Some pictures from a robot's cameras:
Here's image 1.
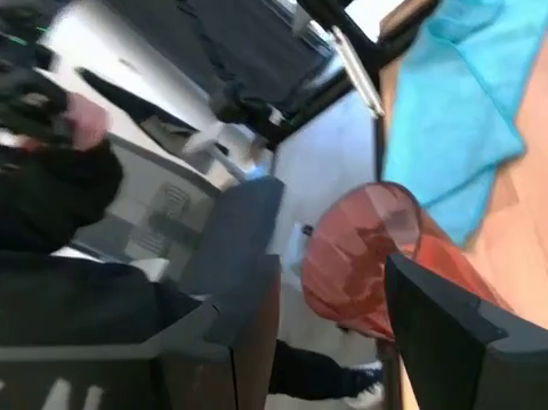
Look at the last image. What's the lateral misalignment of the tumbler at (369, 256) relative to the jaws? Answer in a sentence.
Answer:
The arm's lateral step to align the jaws with the tumbler at (369, 256) is 3.0 centimetres right.
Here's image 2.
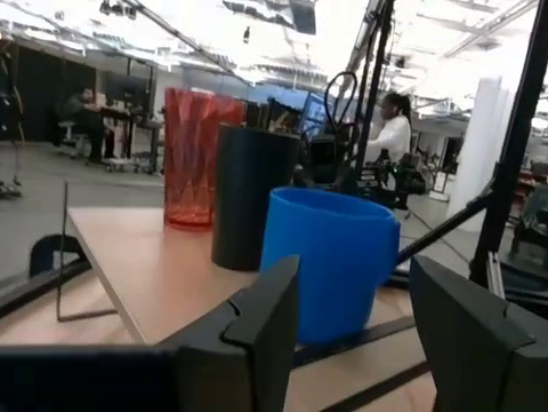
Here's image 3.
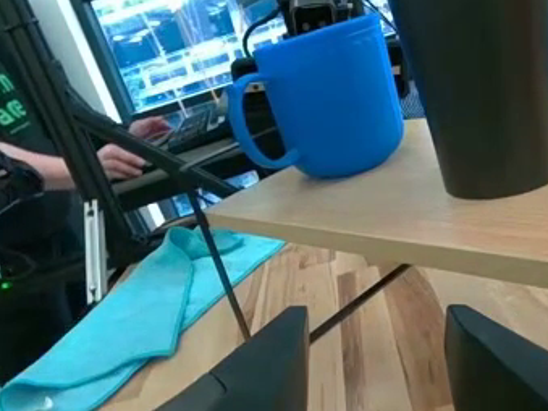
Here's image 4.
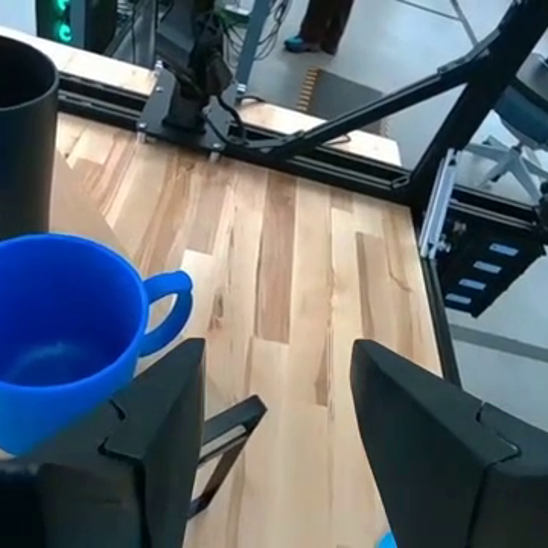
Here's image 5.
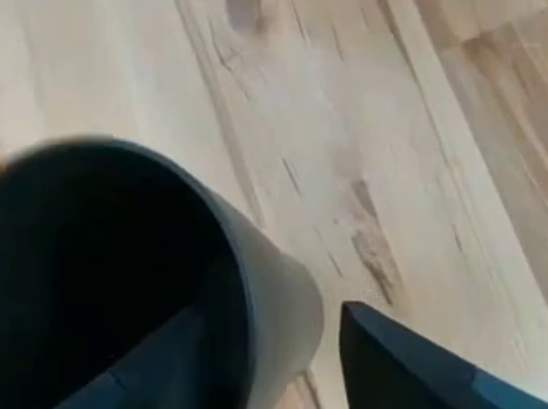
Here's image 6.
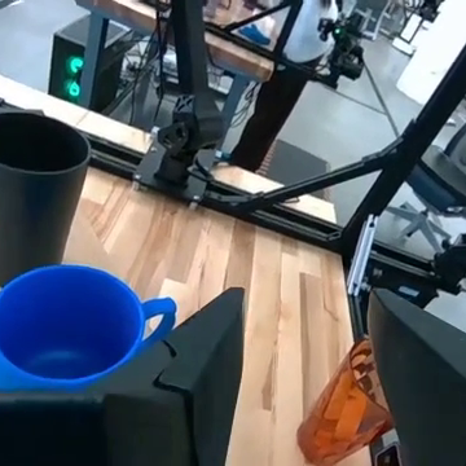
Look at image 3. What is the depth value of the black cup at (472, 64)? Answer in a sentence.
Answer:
The distance between the lens and the black cup at (472, 64) is 22.3 centimetres.
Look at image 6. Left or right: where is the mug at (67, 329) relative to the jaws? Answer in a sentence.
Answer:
To bring the tool in line with the mug at (67, 329), nudge it left.
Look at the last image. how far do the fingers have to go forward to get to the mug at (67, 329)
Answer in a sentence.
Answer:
Measured along the approach axis, the fingertips are short of the mug at (67, 329) by 16.0 centimetres.
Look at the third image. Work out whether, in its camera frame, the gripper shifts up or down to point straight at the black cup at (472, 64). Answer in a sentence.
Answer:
Aiming the end effector at the black cup at (472, 64) requires, in the camera image, a move up.
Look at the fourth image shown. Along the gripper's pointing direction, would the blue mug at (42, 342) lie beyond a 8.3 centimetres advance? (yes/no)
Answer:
Yes.
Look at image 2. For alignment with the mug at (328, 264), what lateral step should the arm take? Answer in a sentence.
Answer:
The arm's lateral step to align the jaws with the mug at (328, 264) is 1.0 centimetres left.
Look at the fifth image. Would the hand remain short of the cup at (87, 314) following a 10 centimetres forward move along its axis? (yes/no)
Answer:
No.
